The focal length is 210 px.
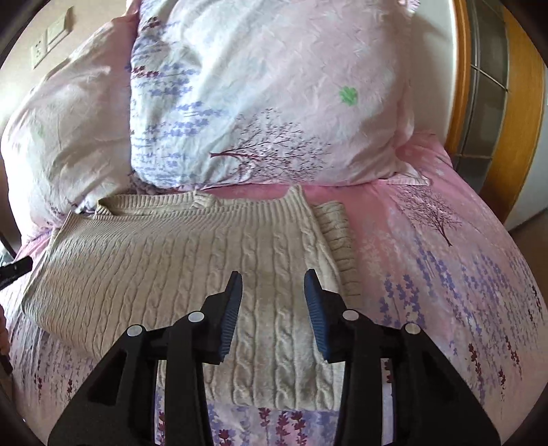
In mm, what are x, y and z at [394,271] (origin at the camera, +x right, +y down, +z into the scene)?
(123, 49, 185)

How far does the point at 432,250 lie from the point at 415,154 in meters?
0.259

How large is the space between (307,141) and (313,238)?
0.376 feet

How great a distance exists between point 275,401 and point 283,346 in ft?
0.141

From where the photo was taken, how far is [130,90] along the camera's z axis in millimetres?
223

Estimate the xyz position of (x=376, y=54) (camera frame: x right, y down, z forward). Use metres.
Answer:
(0.131, -0.214, 0.180)

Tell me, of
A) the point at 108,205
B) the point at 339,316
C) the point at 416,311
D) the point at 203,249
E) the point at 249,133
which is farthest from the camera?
the point at 108,205

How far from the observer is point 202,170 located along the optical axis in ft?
0.871

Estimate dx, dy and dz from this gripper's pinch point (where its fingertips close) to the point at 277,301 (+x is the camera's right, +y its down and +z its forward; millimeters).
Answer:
(2, 27, 32)

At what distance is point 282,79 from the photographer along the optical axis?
0.641 feet

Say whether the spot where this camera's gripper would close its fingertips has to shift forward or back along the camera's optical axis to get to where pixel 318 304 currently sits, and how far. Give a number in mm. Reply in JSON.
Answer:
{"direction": "back", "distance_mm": 41}

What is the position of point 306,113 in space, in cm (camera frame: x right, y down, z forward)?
(3.7, -12.3, 21.4)

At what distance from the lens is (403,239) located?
8.36 inches

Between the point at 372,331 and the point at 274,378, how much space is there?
0.088 meters

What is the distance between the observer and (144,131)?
230 mm

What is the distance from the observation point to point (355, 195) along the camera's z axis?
277 mm

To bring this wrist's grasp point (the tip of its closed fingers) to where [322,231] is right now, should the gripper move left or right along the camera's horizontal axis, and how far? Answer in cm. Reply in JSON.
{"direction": "right", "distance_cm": 4.7}

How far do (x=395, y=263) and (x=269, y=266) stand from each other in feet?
0.430

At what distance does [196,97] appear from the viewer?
210 mm

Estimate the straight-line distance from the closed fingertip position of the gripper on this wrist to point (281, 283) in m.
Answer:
0.047

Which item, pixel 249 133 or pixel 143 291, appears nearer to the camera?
pixel 143 291

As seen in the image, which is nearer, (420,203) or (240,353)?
(240,353)

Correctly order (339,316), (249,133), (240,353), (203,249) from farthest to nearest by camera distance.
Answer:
(249,133)
(203,249)
(240,353)
(339,316)

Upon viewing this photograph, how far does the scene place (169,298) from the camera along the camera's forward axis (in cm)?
15.8

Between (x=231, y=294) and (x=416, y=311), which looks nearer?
(x=231, y=294)

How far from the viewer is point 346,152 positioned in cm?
24.0
